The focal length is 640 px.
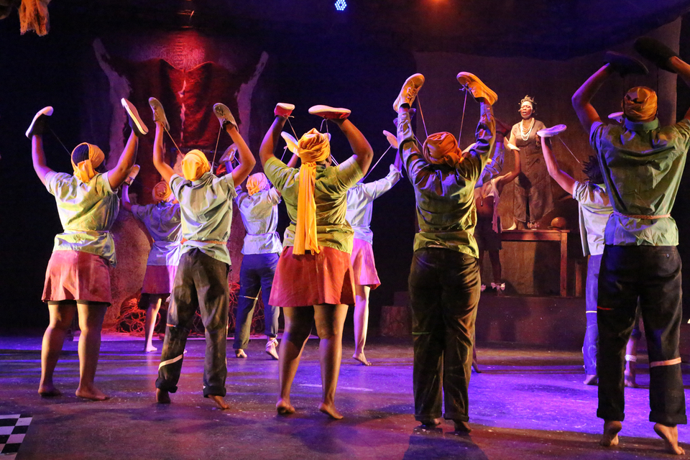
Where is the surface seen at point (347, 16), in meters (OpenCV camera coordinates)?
(0.03, -2.73, 8.19)

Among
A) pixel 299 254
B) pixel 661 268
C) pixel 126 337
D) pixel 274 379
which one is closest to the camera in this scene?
pixel 661 268

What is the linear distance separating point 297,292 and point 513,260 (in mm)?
5714

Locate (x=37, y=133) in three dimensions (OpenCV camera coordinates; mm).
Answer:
(-2114, -664, 4406)

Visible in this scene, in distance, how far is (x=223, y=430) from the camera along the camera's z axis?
3244 mm

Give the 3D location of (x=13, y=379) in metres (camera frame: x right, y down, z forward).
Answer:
(-2.43, 1.10, 4.71)

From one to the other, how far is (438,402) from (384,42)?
6106 mm

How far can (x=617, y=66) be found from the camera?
10.7 ft

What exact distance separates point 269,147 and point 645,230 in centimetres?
214

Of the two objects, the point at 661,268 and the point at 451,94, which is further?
the point at 451,94

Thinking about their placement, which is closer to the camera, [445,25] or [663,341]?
[663,341]

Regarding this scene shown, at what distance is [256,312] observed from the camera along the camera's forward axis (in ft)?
27.1

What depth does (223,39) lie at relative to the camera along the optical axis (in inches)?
326

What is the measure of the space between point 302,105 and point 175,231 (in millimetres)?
2809

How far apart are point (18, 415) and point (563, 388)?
3.54m

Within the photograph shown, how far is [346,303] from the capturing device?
3.70 metres

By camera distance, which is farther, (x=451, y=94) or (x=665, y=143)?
(x=451, y=94)

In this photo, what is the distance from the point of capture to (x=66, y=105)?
798 centimetres

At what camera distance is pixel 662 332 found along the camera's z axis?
3.08m

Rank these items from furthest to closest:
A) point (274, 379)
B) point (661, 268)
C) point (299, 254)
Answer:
1. point (274, 379)
2. point (299, 254)
3. point (661, 268)

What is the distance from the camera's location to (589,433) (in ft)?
10.8

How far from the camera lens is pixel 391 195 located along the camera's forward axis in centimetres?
873

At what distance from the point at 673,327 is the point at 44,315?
296 inches
